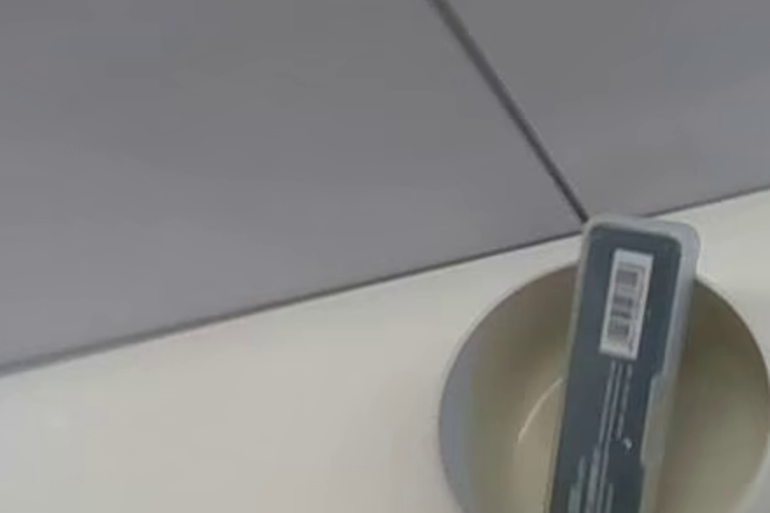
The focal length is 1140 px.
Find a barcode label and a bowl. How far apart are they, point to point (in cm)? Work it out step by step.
Barcode label: at (634, 265), depth ≈ 37.1 cm
Bowl: at (503, 387), depth ≈ 43.7 cm
Gap in the image plane ≈ 5.2 cm
Depth gap = 43.7 - 37.1 = 6.6 cm
Straight-line distance = √(gap in the image plane² + depth gap²) = √(5.2² + 6.6²) = 8.4 cm
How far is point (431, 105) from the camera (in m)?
0.396
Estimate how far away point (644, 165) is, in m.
0.427
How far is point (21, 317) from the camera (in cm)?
54.5
